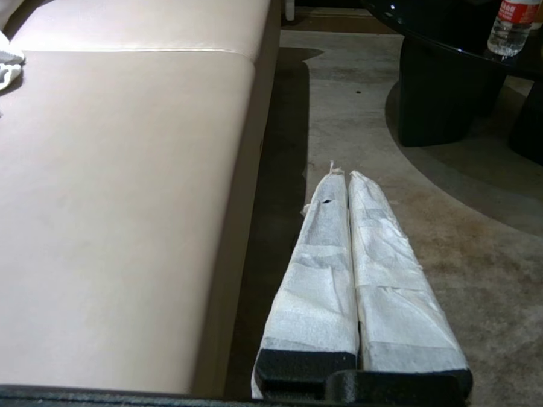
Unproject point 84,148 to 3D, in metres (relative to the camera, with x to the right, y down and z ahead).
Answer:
(-0.239, -0.071, 0.528)

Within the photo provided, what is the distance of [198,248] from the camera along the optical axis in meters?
0.422

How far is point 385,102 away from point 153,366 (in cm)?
131.6

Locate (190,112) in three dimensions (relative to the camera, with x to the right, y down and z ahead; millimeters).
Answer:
(-119, -135, 599)

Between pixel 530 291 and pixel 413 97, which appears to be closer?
pixel 530 291

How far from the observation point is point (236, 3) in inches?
36.95

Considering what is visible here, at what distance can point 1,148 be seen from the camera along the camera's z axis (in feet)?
1.730

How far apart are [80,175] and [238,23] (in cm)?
53.8

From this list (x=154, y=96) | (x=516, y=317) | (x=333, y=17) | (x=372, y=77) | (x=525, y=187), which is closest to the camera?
(x=154, y=96)

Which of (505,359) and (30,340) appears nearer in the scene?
(30,340)

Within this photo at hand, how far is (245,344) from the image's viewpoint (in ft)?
2.586

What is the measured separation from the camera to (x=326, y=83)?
5.052ft

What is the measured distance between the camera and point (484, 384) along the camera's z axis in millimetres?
703

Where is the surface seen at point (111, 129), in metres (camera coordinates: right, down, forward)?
(-0.217, -0.100, 0.560)

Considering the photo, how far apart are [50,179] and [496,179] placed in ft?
3.656

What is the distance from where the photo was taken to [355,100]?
144.0 cm

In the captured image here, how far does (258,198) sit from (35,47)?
1.894 ft

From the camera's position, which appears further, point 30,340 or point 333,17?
point 333,17

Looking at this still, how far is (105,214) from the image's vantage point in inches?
17.45

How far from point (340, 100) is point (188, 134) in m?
1.000

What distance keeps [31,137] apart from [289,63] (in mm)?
1289

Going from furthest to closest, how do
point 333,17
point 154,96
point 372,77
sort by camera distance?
point 333,17, point 372,77, point 154,96

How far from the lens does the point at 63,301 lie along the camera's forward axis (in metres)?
0.370
